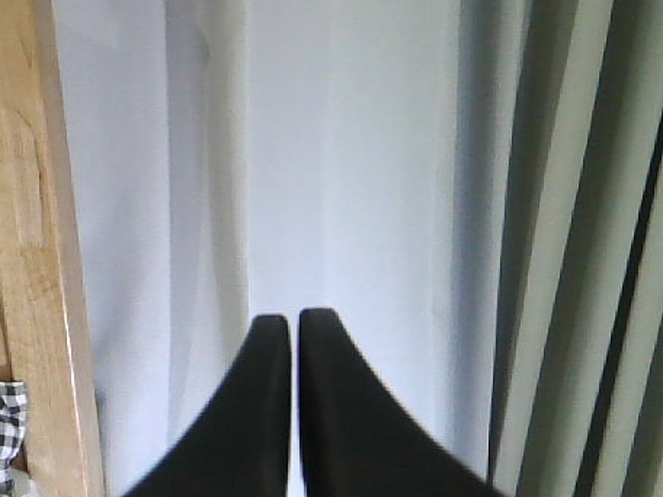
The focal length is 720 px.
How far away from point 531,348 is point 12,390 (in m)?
0.625

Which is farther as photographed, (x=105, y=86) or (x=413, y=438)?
(x=105, y=86)

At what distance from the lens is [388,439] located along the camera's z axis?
8.3cm

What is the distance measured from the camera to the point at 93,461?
79.2cm

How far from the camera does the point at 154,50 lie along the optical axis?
72.8 centimetres

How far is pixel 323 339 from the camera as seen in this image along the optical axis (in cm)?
10.9

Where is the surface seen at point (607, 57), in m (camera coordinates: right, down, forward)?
(0.325, -0.227, 0.861)

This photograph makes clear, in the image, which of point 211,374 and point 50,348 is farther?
point 211,374

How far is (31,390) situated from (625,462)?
801 mm

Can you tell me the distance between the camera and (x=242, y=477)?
0.244 feet

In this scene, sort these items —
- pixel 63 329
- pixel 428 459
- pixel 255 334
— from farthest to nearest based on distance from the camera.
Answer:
pixel 63 329 > pixel 255 334 > pixel 428 459

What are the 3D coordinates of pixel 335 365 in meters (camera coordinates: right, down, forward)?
(0.000, 0.016, 0.100)

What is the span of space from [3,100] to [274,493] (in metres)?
0.603

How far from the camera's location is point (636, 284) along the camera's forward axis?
0.935m

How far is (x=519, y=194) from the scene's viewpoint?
90.4 cm

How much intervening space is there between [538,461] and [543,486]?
35mm

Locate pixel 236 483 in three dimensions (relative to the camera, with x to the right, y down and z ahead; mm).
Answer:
(-9, 23, 73)

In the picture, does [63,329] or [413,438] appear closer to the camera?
[413,438]

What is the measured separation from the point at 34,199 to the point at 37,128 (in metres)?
0.066

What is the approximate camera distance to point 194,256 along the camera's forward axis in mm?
804

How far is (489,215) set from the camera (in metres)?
0.874

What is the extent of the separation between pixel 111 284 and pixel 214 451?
2.491 feet

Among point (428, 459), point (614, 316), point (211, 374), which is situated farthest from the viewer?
point (614, 316)
